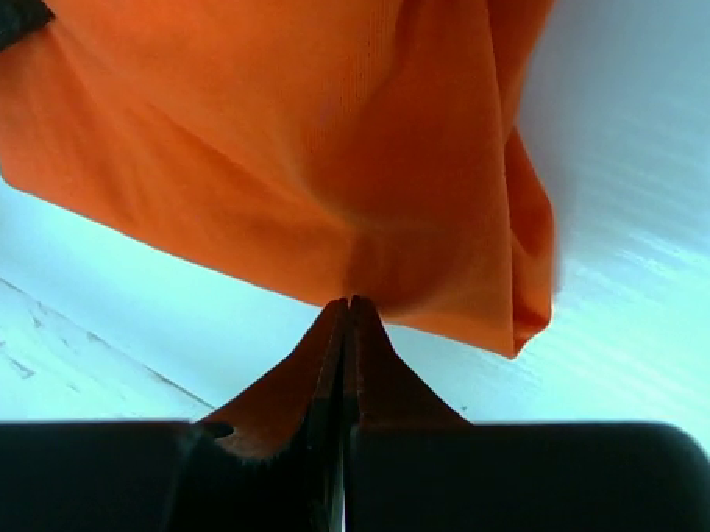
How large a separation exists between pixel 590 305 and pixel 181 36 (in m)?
0.112

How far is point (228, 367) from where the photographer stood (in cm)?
26.1

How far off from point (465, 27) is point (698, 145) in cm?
5.0

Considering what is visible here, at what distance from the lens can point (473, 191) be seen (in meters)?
0.122

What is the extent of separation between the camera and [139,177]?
17.2 centimetres

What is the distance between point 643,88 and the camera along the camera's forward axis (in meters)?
0.112

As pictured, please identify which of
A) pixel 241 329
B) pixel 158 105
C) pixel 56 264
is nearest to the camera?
pixel 158 105

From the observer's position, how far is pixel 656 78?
0.110 metres

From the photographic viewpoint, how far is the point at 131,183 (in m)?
0.175

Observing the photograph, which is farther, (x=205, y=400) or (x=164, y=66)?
(x=205, y=400)

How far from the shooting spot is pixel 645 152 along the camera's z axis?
0.393 feet

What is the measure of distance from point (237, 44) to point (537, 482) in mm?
108

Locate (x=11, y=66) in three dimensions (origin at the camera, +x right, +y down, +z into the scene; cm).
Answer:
(-9.8, -5.7, 17.4)

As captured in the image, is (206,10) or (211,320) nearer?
(206,10)

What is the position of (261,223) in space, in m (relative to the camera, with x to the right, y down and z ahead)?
(-0.024, -0.011, 0.158)

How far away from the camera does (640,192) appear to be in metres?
0.126

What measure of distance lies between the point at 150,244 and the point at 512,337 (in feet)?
0.361

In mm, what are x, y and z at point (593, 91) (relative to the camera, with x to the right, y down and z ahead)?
(47, -34, 117)

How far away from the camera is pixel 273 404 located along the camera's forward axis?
0.086m

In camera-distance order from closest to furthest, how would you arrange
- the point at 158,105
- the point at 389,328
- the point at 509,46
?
the point at 509,46
the point at 158,105
the point at 389,328

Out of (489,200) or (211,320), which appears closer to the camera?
(489,200)

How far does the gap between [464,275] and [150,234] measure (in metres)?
0.099

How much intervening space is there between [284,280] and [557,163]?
76 millimetres
